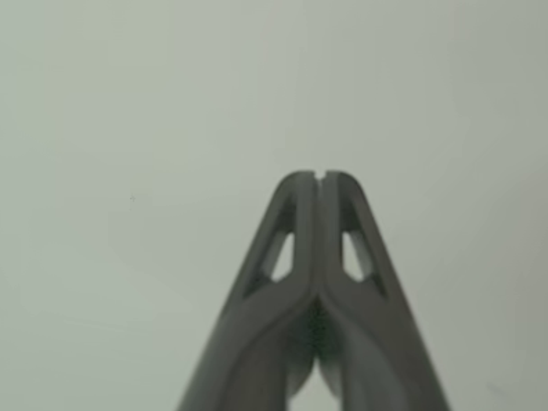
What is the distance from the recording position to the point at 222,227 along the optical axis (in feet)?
2.18

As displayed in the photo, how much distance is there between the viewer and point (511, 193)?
0.64 metres

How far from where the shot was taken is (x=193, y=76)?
1.892 feet

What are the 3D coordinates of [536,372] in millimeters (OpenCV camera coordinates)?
(306, 196, 782)

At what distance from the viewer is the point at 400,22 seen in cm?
54.8

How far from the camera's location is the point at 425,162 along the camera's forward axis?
24.58 inches

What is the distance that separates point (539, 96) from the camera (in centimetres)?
58.6

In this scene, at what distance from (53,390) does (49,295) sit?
139mm

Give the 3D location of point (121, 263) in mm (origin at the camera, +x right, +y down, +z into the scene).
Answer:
(-152, 56, 689)

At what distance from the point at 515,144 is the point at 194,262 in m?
0.33

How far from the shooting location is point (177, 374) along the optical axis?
0.76m

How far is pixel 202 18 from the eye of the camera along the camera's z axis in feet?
1.80

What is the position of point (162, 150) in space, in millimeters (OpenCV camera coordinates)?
(-101, -51, 617)

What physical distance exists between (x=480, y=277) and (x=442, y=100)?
216 millimetres

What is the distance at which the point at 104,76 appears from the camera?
0.58 m
